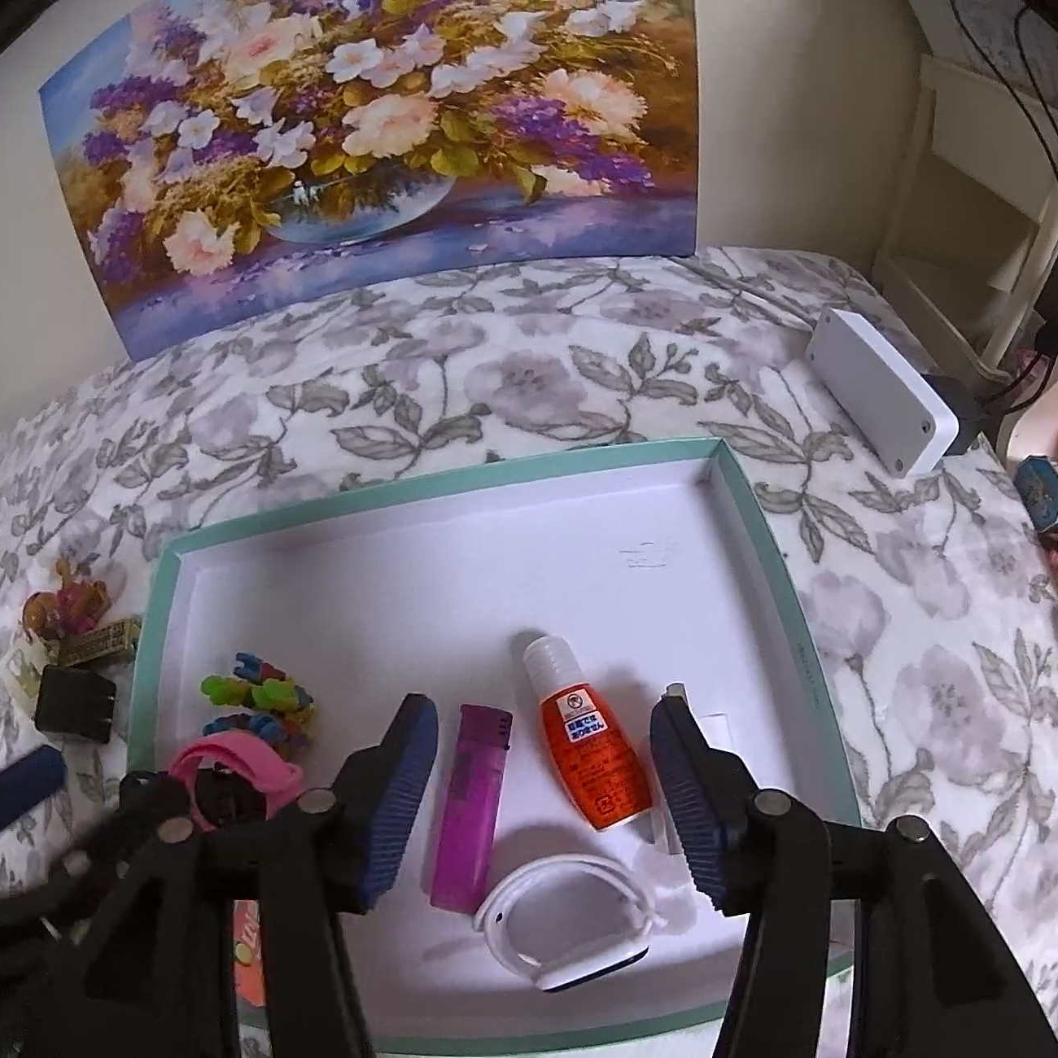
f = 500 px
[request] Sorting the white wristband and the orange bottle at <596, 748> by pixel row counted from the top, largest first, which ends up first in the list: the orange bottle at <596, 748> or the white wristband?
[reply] the white wristband
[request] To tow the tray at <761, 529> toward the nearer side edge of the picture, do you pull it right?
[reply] yes
